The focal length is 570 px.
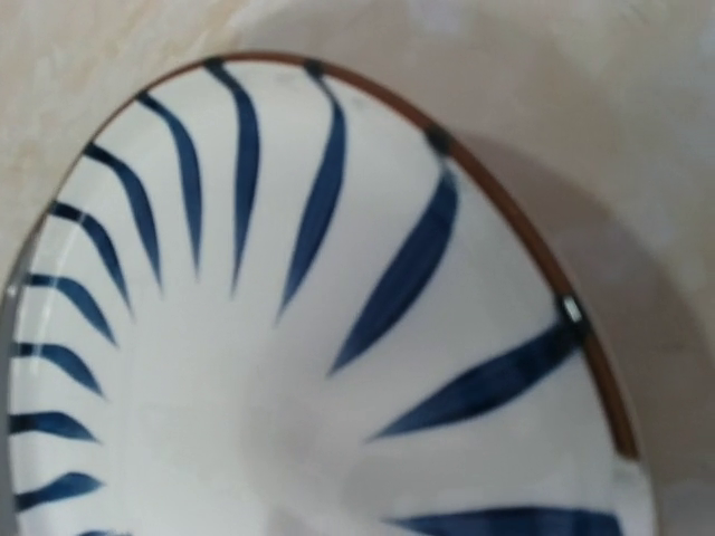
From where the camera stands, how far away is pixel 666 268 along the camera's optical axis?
11.8 cm

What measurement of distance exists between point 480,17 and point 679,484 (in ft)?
0.409

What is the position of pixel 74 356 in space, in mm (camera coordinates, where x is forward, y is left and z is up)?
(172, 89, -28)

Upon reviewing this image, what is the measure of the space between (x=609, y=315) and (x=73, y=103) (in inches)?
8.38

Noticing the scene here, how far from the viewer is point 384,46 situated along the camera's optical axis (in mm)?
154

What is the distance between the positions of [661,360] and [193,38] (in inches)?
6.91

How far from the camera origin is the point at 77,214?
0.165 metres

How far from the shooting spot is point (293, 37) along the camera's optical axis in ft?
0.553

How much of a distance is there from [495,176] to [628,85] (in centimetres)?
3.9

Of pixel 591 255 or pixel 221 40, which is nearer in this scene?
pixel 591 255

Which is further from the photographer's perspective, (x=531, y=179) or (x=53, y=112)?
(x=53, y=112)

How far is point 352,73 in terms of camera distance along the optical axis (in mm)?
157

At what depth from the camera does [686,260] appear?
11.6cm

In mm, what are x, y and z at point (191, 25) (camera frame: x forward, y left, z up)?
(189, 57, 87)

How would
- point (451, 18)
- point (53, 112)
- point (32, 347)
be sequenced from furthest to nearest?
1. point (53, 112)
2. point (32, 347)
3. point (451, 18)

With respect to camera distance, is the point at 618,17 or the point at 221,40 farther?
the point at 221,40

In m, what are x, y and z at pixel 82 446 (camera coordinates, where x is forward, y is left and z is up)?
(0.172, 0.089, -0.058)

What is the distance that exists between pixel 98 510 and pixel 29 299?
0.243 ft

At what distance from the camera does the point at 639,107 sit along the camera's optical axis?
12.2 cm

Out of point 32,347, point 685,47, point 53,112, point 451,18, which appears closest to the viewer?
point 685,47

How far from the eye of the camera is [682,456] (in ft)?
0.369

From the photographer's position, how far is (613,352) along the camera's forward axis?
0.121 meters

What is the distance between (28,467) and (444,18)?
201 mm
